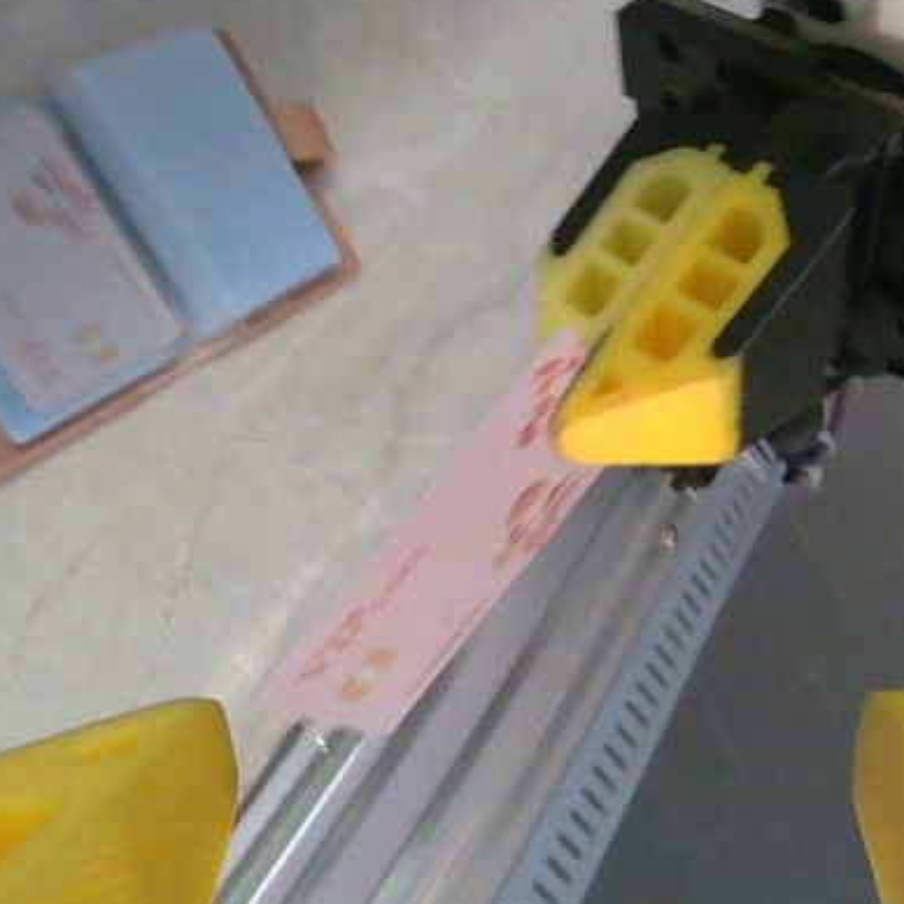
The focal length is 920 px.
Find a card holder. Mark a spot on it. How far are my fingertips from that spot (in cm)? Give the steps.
Where the fingertips would meet: pixel (542, 743), depth: about 9.3 cm
Card holder: pixel (182, 143), depth: about 31.5 cm
Forward = object depth - fingertip depth = 31.5 - 9.3 = 22.2 cm
Right of the fingertips: about -12.2 cm
Down from the fingertips: about -12.3 cm
Distance = sqrt(forward^2 + right^2 + down^2) = sqrt(22.2^2 + (-12.2)^2 + (-12.3)^2) = 28.2 cm
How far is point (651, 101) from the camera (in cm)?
21.4
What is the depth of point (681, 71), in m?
0.202
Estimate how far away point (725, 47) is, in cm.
19.3
